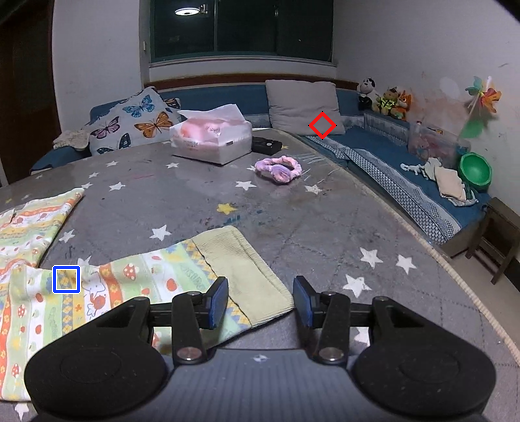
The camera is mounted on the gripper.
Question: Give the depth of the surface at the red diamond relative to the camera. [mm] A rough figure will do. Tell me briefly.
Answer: 1719 mm, roughly.

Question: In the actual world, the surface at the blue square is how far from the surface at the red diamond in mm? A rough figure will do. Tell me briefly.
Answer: The distance is about 1890 mm.

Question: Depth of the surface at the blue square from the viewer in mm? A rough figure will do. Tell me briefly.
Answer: Around 146 mm.

